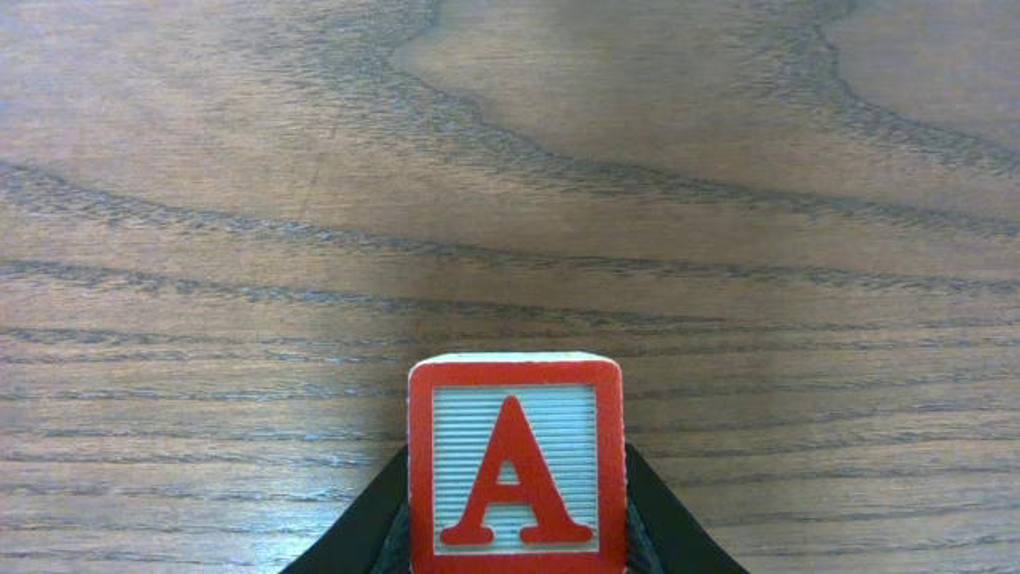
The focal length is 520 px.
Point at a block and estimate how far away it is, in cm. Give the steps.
Location: (515, 413)
Endpoints: (408, 463), (623, 463)
Size in the image = 623 - 408 = 215 px
True size ≈ 3.0 cm
Depth = focal length × true size / size in the image = 520 × 3.0 / 215 = 7.3 cm
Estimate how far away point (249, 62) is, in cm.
10.9
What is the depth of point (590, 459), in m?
0.073
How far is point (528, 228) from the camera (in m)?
0.106
